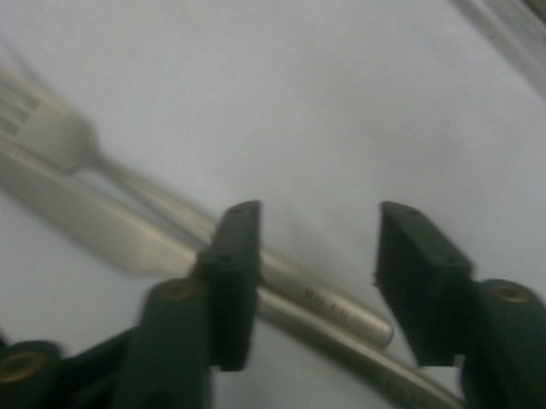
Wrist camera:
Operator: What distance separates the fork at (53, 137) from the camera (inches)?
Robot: I'd say 5.6 inches.
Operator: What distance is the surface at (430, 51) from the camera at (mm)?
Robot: Approximately 153 millimetres.
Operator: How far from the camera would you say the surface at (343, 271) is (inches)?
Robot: It's roughly 5.7 inches from the lens.
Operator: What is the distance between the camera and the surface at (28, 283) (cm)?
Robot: Somewhere near 13.8 centimetres.
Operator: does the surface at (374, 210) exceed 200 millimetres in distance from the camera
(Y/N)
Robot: N
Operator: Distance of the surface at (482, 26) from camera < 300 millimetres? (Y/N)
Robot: Y
